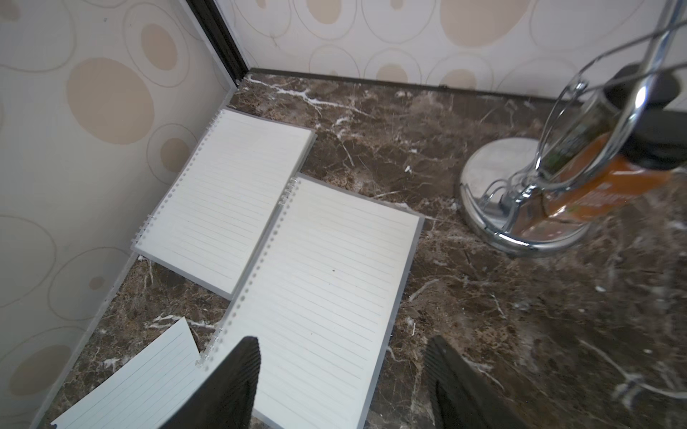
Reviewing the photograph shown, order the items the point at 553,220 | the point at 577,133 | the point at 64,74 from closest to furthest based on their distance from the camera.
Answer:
the point at 577,133, the point at 553,220, the point at 64,74

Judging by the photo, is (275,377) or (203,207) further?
(203,207)

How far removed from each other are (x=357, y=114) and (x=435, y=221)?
0.207 meters

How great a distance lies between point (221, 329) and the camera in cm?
28.3

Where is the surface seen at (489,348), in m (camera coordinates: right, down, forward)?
(0.152, 0.128, 0.244)

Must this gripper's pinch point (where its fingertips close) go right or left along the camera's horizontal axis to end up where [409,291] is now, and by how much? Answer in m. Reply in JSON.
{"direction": "right", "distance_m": 0.079}

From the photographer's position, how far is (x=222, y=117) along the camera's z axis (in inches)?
16.69

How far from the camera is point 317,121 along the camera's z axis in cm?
40.2

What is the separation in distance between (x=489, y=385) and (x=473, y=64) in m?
0.407

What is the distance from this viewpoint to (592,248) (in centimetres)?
26.6

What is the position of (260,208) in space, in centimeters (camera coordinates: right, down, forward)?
(-11.4, -0.7, 34.2)

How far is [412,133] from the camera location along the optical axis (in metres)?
0.363

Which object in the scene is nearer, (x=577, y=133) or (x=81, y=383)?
(x=577, y=133)

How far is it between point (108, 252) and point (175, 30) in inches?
13.86

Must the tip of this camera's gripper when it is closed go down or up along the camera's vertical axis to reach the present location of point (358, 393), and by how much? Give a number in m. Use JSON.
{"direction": "down", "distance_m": 0.118}

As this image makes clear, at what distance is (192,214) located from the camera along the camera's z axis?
1.163ft

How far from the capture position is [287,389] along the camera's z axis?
9.80 inches

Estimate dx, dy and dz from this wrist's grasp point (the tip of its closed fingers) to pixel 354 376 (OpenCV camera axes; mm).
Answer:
(14, 106, 152)

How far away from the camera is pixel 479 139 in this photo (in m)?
0.342

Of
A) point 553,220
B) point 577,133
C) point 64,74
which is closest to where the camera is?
point 577,133

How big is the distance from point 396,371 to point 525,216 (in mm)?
214

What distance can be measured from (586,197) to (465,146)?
15.3cm

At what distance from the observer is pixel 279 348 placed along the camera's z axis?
265mm

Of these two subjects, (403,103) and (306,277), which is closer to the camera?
(306,277)

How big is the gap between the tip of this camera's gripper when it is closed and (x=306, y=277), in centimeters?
20.4

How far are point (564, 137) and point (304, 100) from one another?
1.186 feet

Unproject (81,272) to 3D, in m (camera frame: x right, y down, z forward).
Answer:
(-0.369, 0.078, 0.340)
